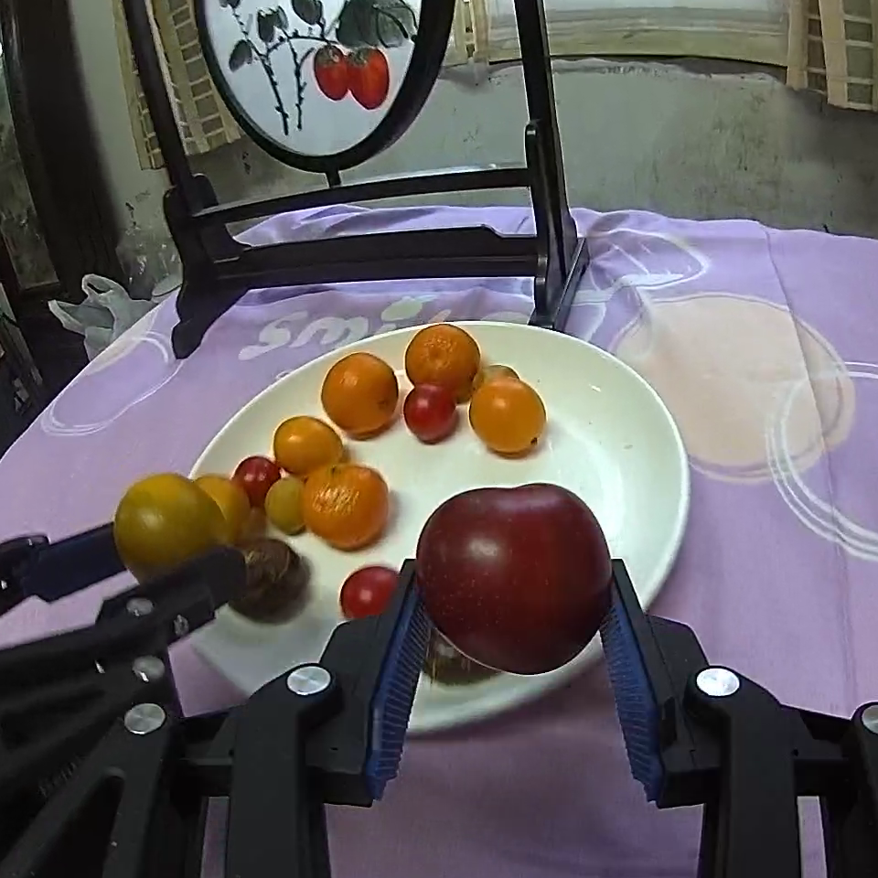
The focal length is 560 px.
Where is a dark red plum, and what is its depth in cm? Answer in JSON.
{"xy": [513, 576], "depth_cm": 9.7}
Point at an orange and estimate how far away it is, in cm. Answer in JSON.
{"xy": [170, 524], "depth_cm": 14.2}
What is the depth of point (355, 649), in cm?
8.6
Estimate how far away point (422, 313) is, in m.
0.42
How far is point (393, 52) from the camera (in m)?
0.28
